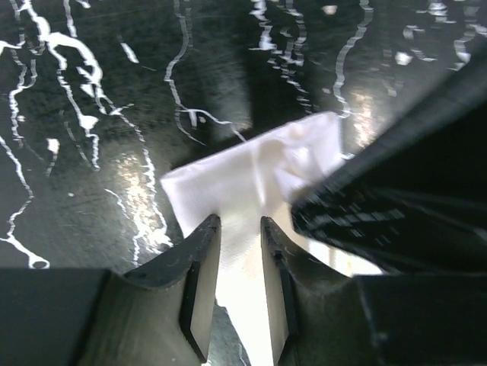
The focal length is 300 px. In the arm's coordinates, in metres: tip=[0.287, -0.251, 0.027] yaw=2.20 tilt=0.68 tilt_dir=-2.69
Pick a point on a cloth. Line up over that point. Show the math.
Cloth: at (251, 181)
Spot straight below the gripper: (237, 216)
Offset right in the image ≈ 0.007 m
Offset up in the image ≈ 0.020 m
Image right, in the arm's axes = (cos(yaw), sin(yaw)) = (cos(2.20), sin(2.20)) = (-0.589, 0.808)
Image up, in the arm's axes = (-sin(yaw), cos(yaw)) = (-0.808, -0.589)
Move = offset right × image right + offset up × image up = 0.007 × (-0.589, 0.808) + 0.020 × (-0.808, -0.589) = (-0.020, -0.006) m
Target = tip + move = (0.287, -0.251) + (-0.020, -0.006) = (0.267, -0.257) m
Length of the move = √((-0.020)² + (-0.006)²) = 0.021 m
Lined up to begin with (within 0.02 m)? 0.021 ≥ 0.02, so no
